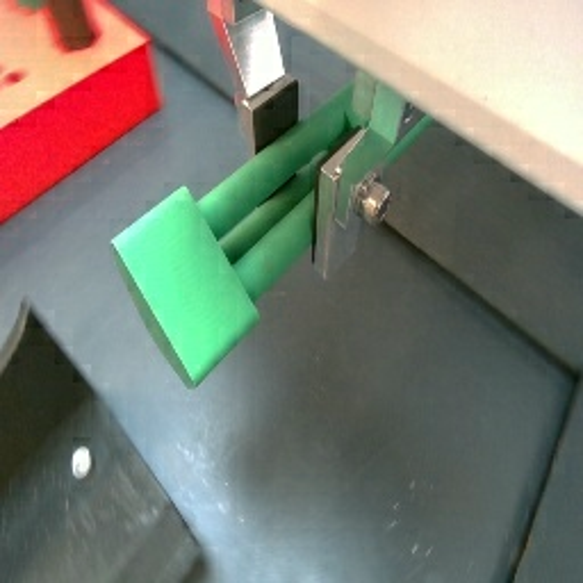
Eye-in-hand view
Input: Pixel 499,367 closer than 10 cm to the lens?
Output: No.
Input: depth from camera for pixel 304,456
Output: 20.4 cm.
Input: is the camera less than 5 cm away from pixel 167,253
Output: No.
Input: When you look at this photo, can you tell me which of the two, pixel 212,78 or pixel 71,502, is positioned farther away from the camera that took it?
Output: Pixel 212,78.
Input: Depth to pixel 208,108, please.
Output: 34.1 cm.
